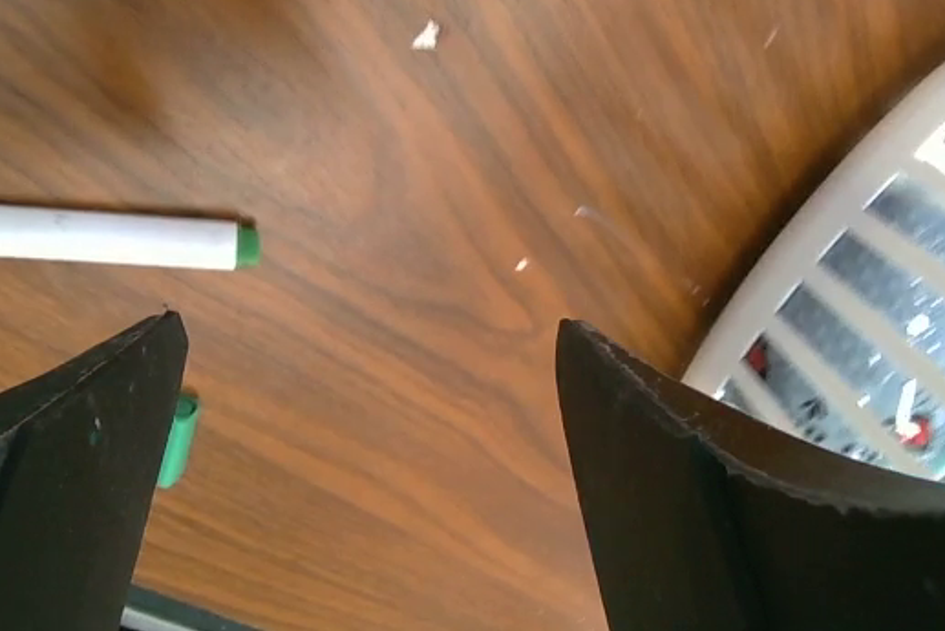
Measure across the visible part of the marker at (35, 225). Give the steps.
Physical span ≈ 1.3 cm
Opposite edges: (34, 257), (37, 206)
Span in pixels = sqrt((37 - 34)^2 + (257 - 206)^2) = 51 px
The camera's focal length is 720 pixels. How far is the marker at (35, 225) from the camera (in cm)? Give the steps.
Depth = focal length * physical span / span in pixels = 720 * 1.3 / 51 = 18.4 cm
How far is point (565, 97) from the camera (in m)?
0.21
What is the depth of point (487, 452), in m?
0.29
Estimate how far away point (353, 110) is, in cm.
19.3
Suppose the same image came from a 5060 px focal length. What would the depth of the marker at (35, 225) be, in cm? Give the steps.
Depth = focal length * physical span / span in pixels = 5060 * 1.3 / 51 = 129.0 cm
